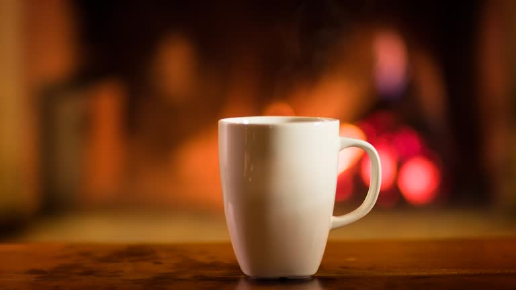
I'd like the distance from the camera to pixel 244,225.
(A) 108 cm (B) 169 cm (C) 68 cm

C

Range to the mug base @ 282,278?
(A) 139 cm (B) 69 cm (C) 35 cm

B

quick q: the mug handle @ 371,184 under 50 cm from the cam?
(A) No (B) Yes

A

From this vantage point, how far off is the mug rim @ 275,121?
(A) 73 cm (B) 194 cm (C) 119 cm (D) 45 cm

A

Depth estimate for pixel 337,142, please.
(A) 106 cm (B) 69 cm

B

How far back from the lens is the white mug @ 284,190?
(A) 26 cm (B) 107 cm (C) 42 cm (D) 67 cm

D

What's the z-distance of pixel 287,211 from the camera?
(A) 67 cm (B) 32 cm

A

